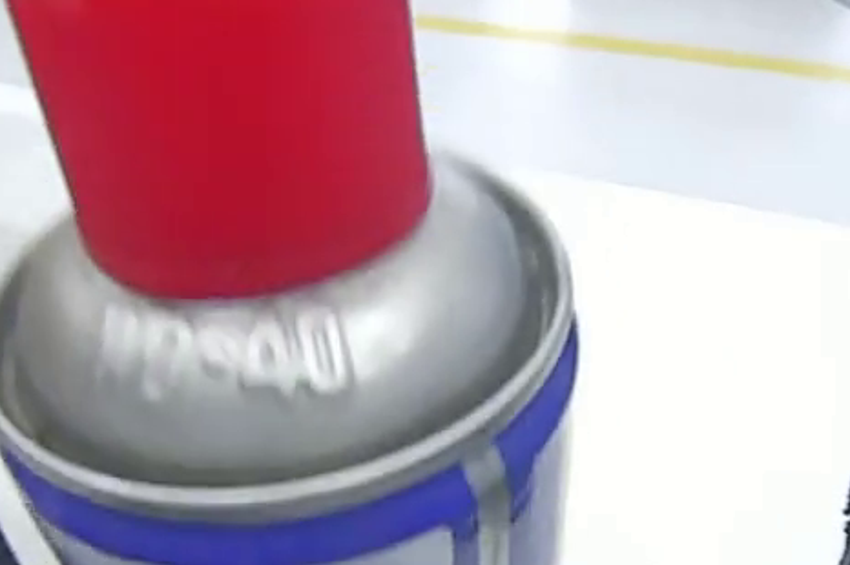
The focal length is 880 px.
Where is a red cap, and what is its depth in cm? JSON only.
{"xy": [212, 6], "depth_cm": 6.1}
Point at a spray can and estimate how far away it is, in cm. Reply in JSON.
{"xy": [276, 387], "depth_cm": 7.4}
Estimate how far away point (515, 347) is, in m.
0.084
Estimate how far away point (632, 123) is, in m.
1.842
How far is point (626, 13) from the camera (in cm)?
232.2
